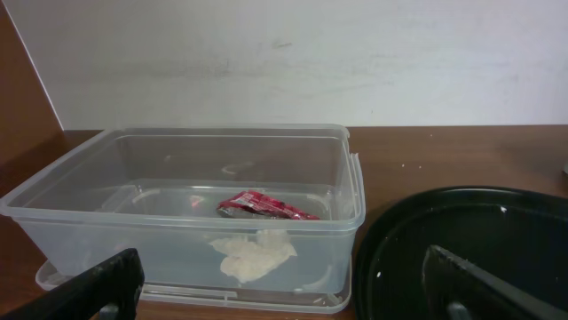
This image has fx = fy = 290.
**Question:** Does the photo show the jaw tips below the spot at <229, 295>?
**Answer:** no

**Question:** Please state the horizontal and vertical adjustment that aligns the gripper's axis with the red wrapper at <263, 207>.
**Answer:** 2.6 centimeters left, 13.5 centimeters down

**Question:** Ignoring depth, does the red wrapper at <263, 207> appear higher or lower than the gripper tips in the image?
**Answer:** higher

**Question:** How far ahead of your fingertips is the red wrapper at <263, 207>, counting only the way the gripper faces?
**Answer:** 22.2 centimeters

